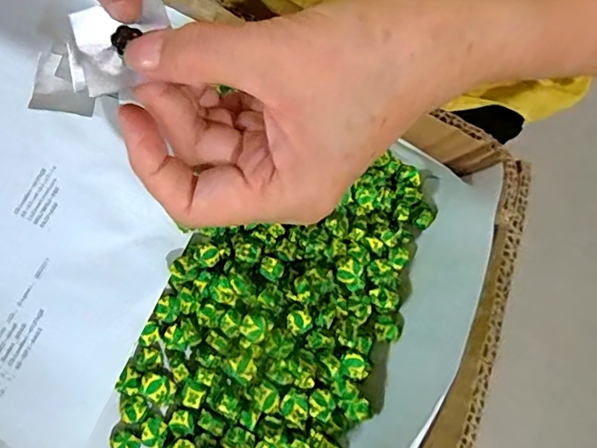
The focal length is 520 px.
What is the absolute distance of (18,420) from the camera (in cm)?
21.6

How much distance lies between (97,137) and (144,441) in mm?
146

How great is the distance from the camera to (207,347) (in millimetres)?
242

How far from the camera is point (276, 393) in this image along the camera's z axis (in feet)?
0.793

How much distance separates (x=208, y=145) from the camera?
186mm

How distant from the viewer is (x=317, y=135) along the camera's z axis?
0.167m

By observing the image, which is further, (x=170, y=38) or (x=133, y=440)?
(x=133, y=440)

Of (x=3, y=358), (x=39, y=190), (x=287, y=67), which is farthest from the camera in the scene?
(x=39, y=190)

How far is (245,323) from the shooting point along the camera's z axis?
0.236m

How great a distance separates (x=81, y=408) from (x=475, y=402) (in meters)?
0.158

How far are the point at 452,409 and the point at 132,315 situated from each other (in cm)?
13.7

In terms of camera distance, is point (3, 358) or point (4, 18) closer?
point (3, 358)

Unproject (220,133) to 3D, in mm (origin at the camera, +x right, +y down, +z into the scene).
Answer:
(-29, -34, 187)

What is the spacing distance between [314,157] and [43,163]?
15.6 centimetres

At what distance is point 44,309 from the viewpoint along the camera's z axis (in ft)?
0.752

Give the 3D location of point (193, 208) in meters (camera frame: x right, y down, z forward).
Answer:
(-0.037, -0.006, 0.176)

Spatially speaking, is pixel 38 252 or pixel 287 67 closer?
pixel 287 67

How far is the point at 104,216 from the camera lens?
0.249 metres

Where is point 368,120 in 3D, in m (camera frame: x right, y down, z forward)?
(0.021, -0.033, 0.167)

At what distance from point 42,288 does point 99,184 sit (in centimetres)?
5.8

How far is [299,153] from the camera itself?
0.168 m

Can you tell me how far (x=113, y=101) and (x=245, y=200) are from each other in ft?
0.426

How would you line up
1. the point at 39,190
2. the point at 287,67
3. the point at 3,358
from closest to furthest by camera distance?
the point at 287,67, the point at 3,358, the point at 39,190
